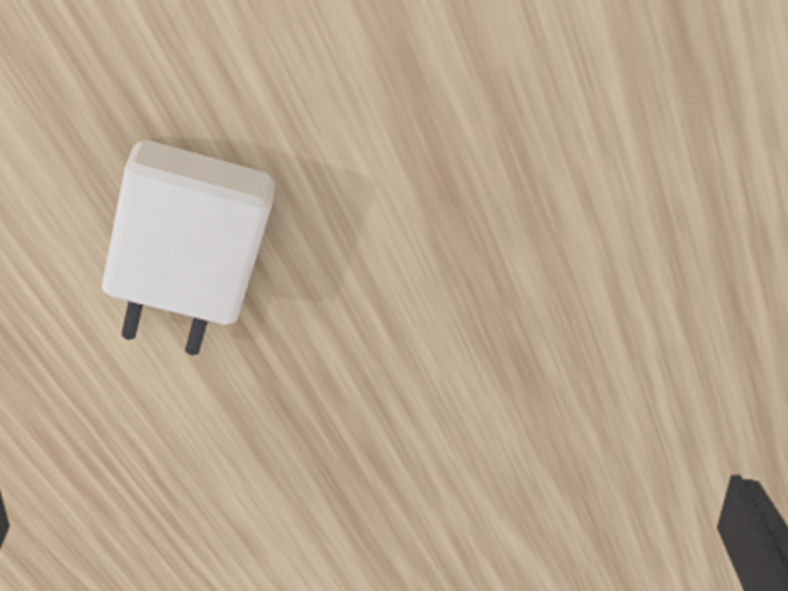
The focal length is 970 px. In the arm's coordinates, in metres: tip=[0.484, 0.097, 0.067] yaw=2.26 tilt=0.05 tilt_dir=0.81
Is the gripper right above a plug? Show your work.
Plug: at (185, 236)
Spot straight below the gripper: (358, 95)
Offset right in the image ≈ -0.045 m
Offset up in the image ≈ -0.031 m
Image right, in the arm's axes = (cos(yaw), sin(yaw)) = (cos(2.26), sin(2.26)) = (-0.636, 0.772)
Image up, in the arm's axes = (-sin(yaw), cos(yaw)) = (-0.772, -0.636)
Move = offset right * image right + offset up * image up = -0.045 * (-0.636, 0.772) + (-0.031) * (-0.772, -0.636) = (0.053, -0.015) m
Target = tip + move = (0.484, 0.097) + (0.053, -0.015) = (0.537, 0.082) m
Distance to move = sqrt(0.053^2 + (-0.015)^2) = 0.055 m
Lined up (within 0.02 m)? 0.055 >= 0.02, so no
